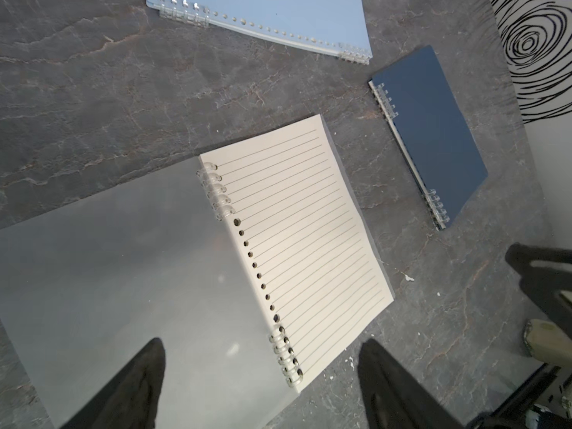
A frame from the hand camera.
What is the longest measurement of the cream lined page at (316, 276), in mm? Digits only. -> 212
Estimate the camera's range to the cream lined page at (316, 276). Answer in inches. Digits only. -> 10.0
